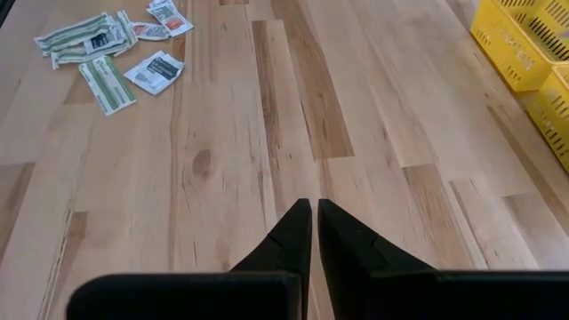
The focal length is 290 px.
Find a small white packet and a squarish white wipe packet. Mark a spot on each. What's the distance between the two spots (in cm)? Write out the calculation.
Small white packet: pixel (156, 71), depth ≈ 33.4 cm
Squarish white wipe packet: pixel (148, 31), depth ≈ 36.7 cm
Difference across the image ≈ 6.7 cm
Depth difference = 36.7 - 33.4 = 3.3 cm
Total distance = √(difference across the image² + depth difference²) = √(6.7² + 3.3²) = 7.5 cm
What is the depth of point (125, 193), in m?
0.259
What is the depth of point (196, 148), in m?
0.289
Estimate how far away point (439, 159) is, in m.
0.299
